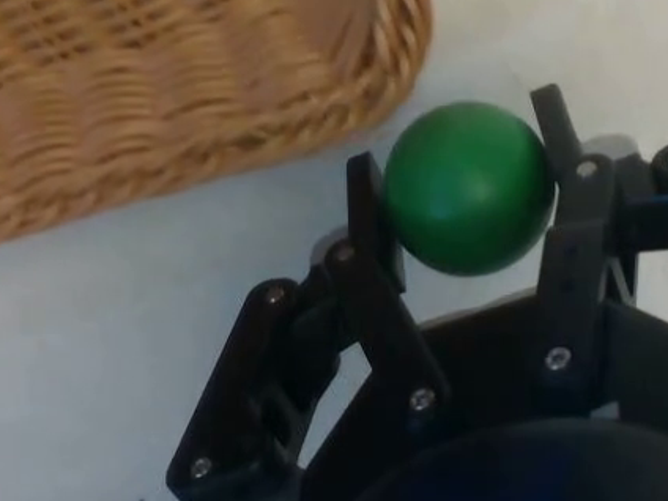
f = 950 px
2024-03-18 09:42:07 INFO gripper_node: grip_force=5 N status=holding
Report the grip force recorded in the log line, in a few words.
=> 5 N
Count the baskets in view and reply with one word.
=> One
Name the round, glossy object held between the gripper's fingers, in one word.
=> Ball
Any idea how far point (125,169) is from the green ball at (467,189)?
=> It comes to 4.0 in.
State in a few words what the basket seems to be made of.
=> Woven wicker
am i right that point (24,399) is further from camera than the green ball at (467,189)
=> yes
Depth estimate for point (125,169), please.
=> Looks like 10.2 in.
